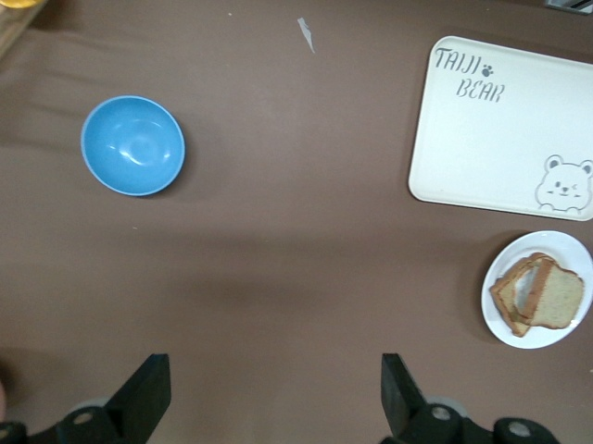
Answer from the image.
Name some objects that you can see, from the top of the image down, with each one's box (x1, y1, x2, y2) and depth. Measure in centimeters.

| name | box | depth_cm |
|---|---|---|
| white paper scrap | [297, 18, 315, 54] | 54.2 |
| white rectangular tray | [409, 36, 593, 221] | 61.0 |
| blue bowl | [82, 95, 185, 196] | 52.7 |
| white plate | [482, 231, 593, 349] | 64.4 |
| bread slice | [489, 253, 549, 337] | 62.3 |
| bread slice | [516, 258, 584, 329] | 60.1 |

